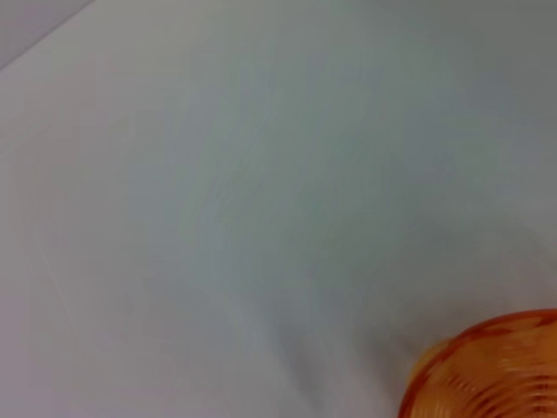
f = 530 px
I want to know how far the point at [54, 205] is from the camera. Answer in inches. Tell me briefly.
Close to 9.7 in.
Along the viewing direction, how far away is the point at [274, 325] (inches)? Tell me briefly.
8.9 in from the camera.
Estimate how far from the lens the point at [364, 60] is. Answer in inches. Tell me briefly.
Roughly 10.0 in from the viewpoint.
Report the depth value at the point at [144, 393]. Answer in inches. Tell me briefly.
The depth is 8.8 in.
